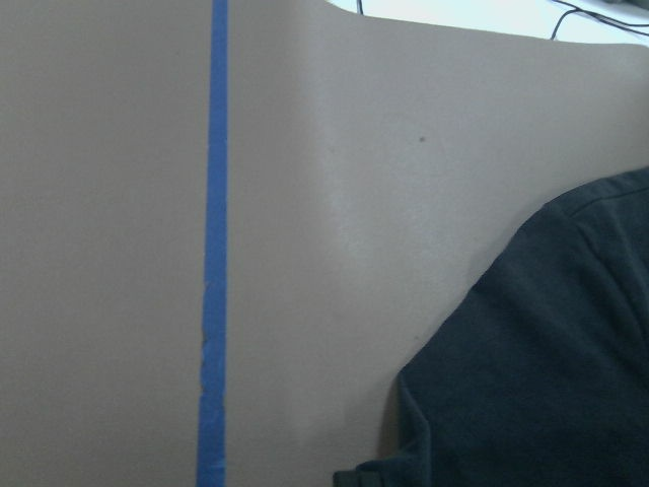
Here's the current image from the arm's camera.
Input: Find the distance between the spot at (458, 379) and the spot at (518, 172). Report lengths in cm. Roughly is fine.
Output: 14cm
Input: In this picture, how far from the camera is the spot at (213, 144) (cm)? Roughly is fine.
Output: 25cm
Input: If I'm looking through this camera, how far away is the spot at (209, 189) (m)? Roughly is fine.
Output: 0.23m
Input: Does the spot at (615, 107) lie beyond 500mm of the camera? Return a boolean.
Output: false
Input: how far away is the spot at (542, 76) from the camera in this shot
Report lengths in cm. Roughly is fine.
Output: 35cm
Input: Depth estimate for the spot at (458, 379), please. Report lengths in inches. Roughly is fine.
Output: 8in
